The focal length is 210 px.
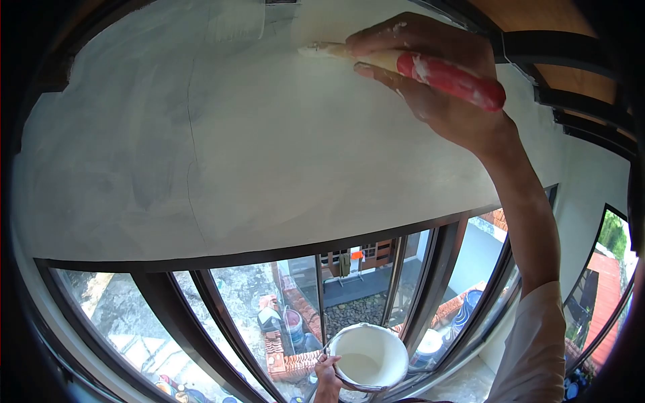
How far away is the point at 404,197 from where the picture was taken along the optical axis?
12.01 inches

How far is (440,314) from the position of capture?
95.75 inches

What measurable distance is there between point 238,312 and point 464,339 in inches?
120.95

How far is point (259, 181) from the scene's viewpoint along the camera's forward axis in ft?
0.782

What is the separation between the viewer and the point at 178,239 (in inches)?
9.11

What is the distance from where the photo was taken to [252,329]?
7.967 feet

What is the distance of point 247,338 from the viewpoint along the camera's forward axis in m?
2.289

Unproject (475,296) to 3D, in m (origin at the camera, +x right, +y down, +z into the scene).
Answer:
(1.513, 0.943, 1.561)

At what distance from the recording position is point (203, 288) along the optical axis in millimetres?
412

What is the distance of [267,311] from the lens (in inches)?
91.31

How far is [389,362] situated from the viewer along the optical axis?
1.641 ft

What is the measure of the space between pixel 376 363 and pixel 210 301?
0.563 metres

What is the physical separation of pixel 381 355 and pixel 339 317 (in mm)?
6918

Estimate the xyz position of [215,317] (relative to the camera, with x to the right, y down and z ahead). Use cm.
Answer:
(-30.6, 31.2, 44.7)

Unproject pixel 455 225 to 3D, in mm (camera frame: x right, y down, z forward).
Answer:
(323, 53, 448)
